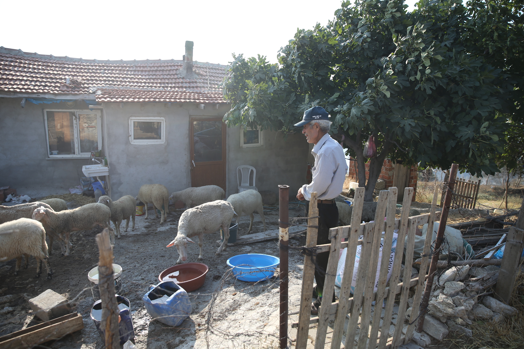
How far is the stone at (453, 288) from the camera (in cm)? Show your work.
Edges: (444, 286), (465, 286)
Real size ≈ 26.4 cm
Size in pixels = 465 − 444 = 21 px
Focal length ≈ 280 px
Depth = focal length × real size ÷ size in pixels = 280 × 26.4 ÷ 21 = 352.0 cm
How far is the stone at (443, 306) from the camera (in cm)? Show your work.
Edges: (428, 306), (455, 306)
Real size ≈ 33.0 cm
Size in pixels = 455 − 428 = 27 px
Depth = focal length × real size ÷ size in pixels = 280 × 33.0 ÷ 27 = 342.2 cm
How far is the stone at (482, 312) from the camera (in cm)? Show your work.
Edges: (472, 311), (492, 311)
Real size ≈ 25.6 cm
Size in pixels = 492 − 472 = 20 px
Depth = focal length × real size ÷ size in pixels = 280 × 25.6 ÷ 20 = 358.4 cm
